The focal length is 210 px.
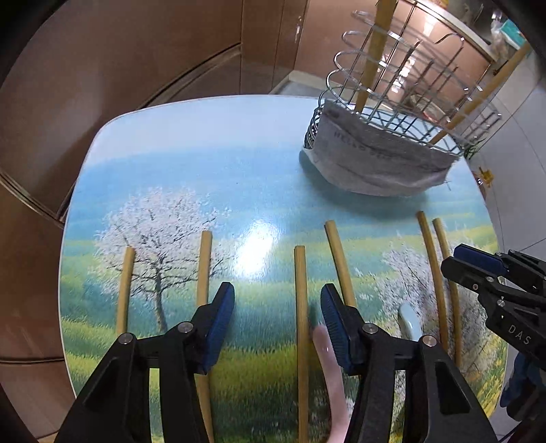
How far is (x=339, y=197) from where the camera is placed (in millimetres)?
181

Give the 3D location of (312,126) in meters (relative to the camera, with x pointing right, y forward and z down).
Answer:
(0.029, 0.157, -0.087)

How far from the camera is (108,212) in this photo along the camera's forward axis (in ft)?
0.483

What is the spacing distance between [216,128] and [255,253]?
0.137m

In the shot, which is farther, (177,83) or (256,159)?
(177,83)

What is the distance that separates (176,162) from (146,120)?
0.093 meters

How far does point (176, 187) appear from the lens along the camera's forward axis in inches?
6.47

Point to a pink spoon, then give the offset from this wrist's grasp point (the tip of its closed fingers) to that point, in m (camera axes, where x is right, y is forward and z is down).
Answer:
(329, 368), offset (0.036, -0.013, 0.058)

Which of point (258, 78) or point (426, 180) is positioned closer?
point (426, 180)

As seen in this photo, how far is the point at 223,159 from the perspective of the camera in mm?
179

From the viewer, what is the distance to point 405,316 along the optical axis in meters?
0.146

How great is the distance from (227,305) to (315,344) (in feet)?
0.227

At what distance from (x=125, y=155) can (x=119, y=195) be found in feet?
0.167

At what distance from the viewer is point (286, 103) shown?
0.717ft

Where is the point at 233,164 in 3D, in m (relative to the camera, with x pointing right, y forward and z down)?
(-0.039, 0.179, -0.061)

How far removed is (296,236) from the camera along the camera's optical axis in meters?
0.163

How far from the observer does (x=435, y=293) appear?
0.160 m

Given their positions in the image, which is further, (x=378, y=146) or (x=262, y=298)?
(x=262, y=298)
